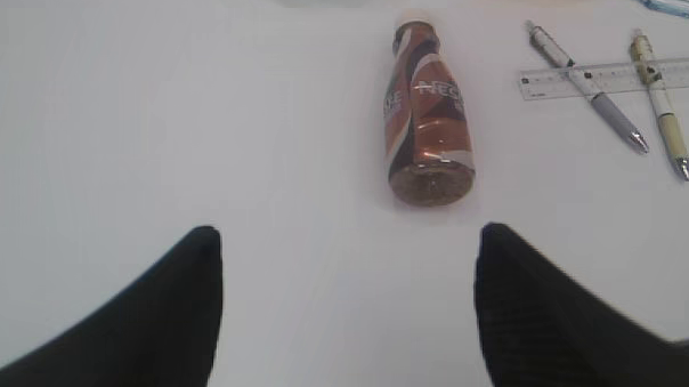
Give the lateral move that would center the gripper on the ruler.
Just about 10.7 inches to the right.
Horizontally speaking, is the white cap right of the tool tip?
yep
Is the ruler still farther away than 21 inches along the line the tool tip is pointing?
nope
